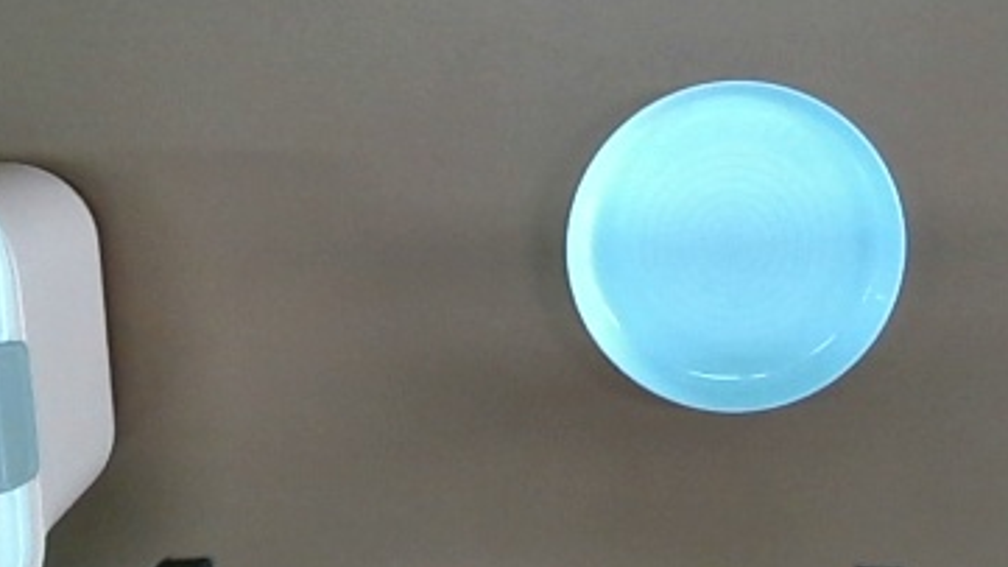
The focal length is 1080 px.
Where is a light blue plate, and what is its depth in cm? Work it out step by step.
Position in the image: (735, 236)
Edges: (568, 247), (906, 247)
Size in pixels = 906 - 568 = 338 px
True size ≈ 18.3 cm
Distance from the camera = focal length * true size / size in pixels = 1080 * 18.3 / 338 = 58.5 cm
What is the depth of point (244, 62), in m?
0.595
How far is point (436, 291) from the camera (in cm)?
61.4
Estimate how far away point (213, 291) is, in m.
0.615
